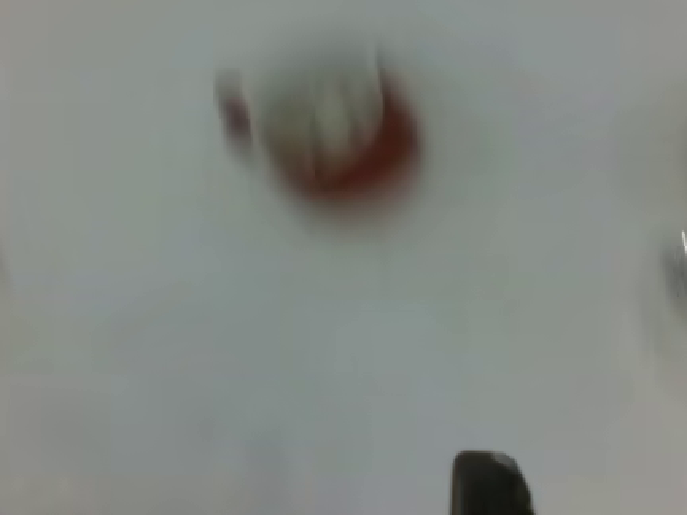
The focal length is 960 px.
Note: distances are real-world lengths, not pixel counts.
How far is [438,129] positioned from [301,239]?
0.105 meters

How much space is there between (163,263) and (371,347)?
0.493ft

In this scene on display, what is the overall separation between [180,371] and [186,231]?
91 mm

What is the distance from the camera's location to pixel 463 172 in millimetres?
567

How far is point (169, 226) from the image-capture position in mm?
614

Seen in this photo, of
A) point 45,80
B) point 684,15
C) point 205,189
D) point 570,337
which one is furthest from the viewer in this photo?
point 45,80

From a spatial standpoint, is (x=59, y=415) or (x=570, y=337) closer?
(x=570, y=337)

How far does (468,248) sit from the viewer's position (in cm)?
54.9

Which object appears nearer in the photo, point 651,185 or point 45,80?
point 651,185

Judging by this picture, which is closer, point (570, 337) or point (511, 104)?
point (570, 337)

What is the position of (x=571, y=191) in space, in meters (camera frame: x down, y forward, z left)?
(-0.037, 0.544, -0.126)

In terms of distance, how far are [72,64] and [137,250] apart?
16.8 centimetres

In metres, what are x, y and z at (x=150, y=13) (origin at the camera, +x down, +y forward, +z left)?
(-0.175, 0.690, 0.138)

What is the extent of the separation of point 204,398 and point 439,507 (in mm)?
151

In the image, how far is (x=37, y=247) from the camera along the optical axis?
25.09 inches

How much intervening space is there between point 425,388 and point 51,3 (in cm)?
42.0

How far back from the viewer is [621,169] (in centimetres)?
54.0

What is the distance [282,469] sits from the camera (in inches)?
21.07

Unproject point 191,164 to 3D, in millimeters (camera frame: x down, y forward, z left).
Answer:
(-61, 627, 99)

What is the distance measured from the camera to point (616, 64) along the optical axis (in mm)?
566

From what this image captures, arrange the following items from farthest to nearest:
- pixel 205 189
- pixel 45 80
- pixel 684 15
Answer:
pixel 45 80
pixel 205 189
pixel 684 15

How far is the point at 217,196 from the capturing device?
61.1 centimetres

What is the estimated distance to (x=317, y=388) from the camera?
0.545m
